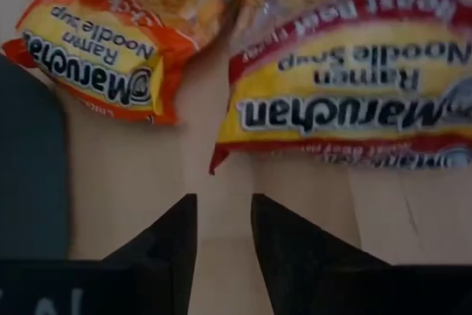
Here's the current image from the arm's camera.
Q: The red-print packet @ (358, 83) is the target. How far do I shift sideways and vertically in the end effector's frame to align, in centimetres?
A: right 5.2 centimetres and up 4.6 centimetres
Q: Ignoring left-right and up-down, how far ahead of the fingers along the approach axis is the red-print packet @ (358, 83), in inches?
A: 0.8 inches
